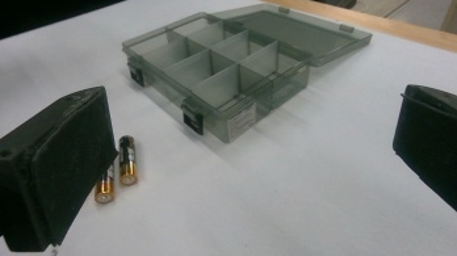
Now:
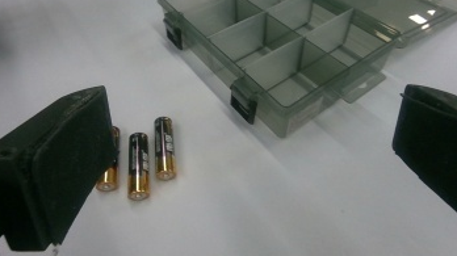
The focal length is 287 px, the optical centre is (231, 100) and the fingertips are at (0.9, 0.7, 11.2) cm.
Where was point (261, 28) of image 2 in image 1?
[208, 62]
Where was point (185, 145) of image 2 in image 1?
[145, 157]
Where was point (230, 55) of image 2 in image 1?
[181, 82]
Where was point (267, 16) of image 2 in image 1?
[211, 52]
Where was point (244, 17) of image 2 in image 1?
[192, 54]
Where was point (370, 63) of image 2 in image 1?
[291, 78]
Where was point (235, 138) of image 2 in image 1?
[188, 147]
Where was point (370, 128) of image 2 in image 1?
[300, 129]
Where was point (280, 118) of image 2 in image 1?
[220, 123]
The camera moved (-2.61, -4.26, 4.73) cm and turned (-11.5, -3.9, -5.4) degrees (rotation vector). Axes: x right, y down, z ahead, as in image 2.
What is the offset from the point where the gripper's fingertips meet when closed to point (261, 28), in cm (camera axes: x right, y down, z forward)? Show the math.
Match in image 1: (208, 62)
Lens distortion: small
Without the rotation = (208, 62) rotated by (11.5, 3.9, 5.4) degrees = (234, 0)
Parallax in y = 0 − 28 = -28 px
Pixels from centre = 0 − 100 = -100 px
Depth = (focal length × move down − pixels from centre × move ahead) ÷ parallax = (287 × (-4.26) − (-100) × 4.73) ÷ (-28) = (-1222.62 − (-473)) ÷ (-28) = -749.62 ÷ (-28) = 26.8 cm
Right of the camera = (x − centre x) × depth ÷ focal length = (261 − 231) × 26.8 ÷ 287 = 2.8 cm
Down from the camera = (y − centre y) × depth ÷ focal length = (28 − 100) × 26.8 ÷ 287 = -6.7 cm
From the fingertips = (right, down, depth) − fingertips = (2.8, -6.7, 26.8) − (0.9, 0.7, 11.2) = (1.9, -7.4, 15.6) cm
Between the fingers? no
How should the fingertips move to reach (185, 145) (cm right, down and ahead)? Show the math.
Match in image 1: (145, 157)
Lens distortion: small
Without the rotation = (145, 157) rotated by (11.5, 3.9, 5.4) degrees = (165, 91)
Parallax in y = 91 − 145 = -54 px
Pixels from centre = 91 − 100 = -9 px
Depth = (focal length × move down − pixels from centre × move ahead) ÷ parallax = (287 × (-4.26) − (-9) × 4.73) ÷ (-54) = (-1222.62 − (-42.57)) ÷ (-54) = -1180.05 ÷ (-54) = 21.9 cm
Right of the camera = (x − centre x) × depth ÷ focal length = (185 − 231) × 21.9 ÷ 287 = -3.5 cm
Down from the camera = (y − centre y) × depth ÷ focal length = (145 − 100) × 21.9 ÷ 287 = 3.4 cm
From the fingertips = (right, down, depth) − fingertips = (-3.5, 3.4, 21.9) − (0.9, 0.7, 11.2) = (-4.4, 2.7, 10.7) cm
Between the fingers? no
